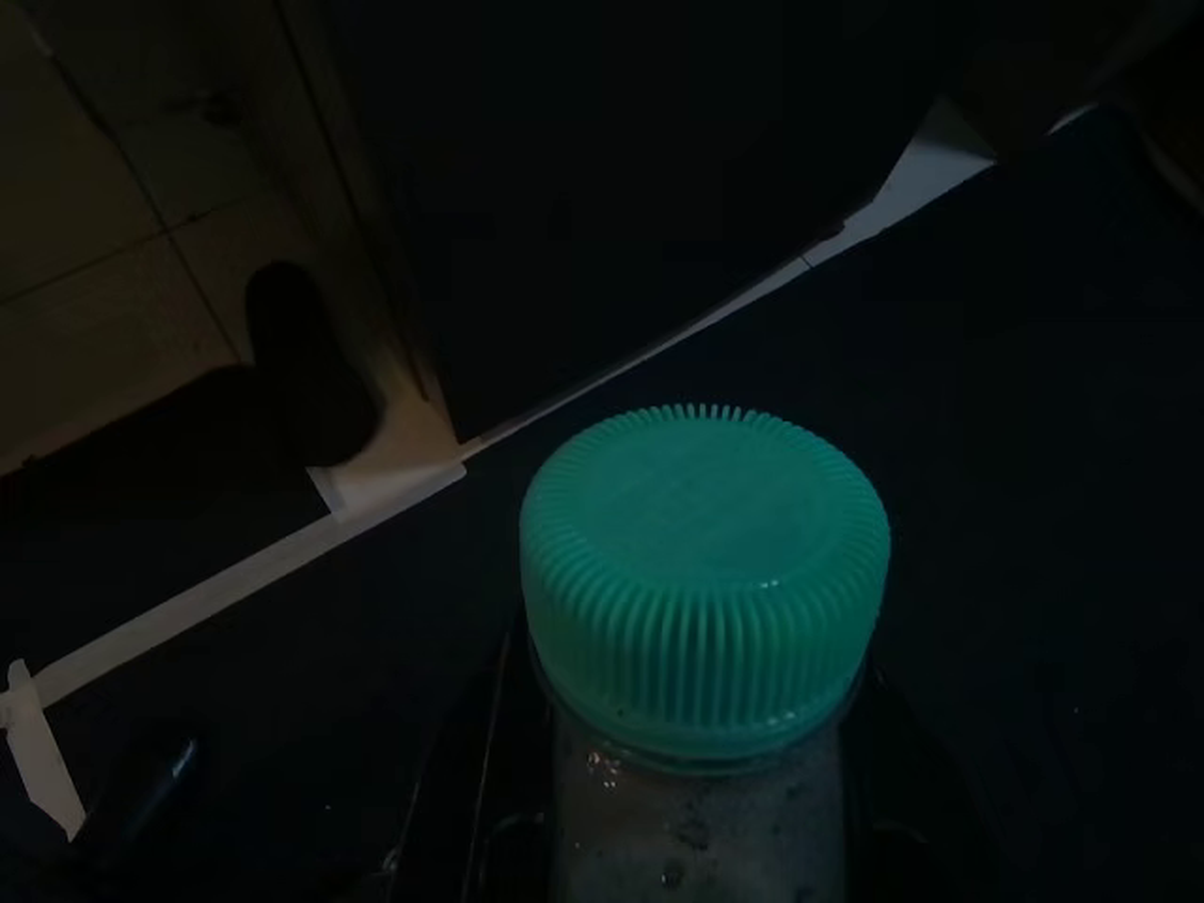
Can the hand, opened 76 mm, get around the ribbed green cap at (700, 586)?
Yes
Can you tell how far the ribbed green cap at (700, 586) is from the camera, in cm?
Maybe 6.1 cm.
